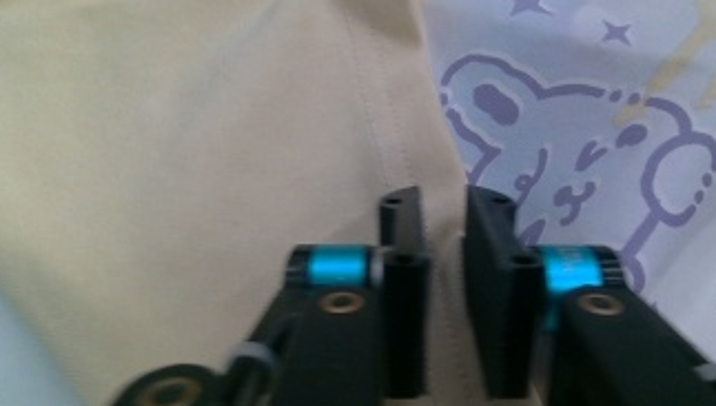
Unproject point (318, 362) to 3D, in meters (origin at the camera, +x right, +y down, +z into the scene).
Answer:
(-0.005, 0.020, 0.060)

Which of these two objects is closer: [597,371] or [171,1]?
[597,371]

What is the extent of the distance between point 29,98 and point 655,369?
140 millimetres

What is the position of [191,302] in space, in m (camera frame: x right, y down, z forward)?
(-0.033, 0.020, 0.098)

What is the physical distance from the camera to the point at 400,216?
8.9cm

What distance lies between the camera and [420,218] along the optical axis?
8.9 centimetres

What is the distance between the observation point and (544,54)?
0.118 m

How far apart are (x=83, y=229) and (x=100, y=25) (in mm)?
72

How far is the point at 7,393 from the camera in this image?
112 mm

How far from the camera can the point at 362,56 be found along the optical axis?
0.130 m

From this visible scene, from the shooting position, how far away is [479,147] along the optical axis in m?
0.118

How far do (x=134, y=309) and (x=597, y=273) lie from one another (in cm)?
8.6

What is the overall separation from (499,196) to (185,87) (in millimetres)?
87

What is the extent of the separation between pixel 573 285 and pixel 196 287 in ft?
0.234

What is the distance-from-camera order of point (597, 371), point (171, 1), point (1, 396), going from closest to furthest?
point (597, 371)
point (1, 396)
point (171, 1)

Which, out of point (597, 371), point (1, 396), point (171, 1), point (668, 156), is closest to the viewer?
point (597, 371)

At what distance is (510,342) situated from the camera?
0.077 m

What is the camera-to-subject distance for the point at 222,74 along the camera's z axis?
131 mm

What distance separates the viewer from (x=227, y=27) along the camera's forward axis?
137 mm

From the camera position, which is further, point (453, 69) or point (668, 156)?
point (453, 69)

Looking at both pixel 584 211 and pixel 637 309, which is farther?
pixel 584 211

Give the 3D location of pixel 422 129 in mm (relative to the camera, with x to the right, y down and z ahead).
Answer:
(15, -17, 112)
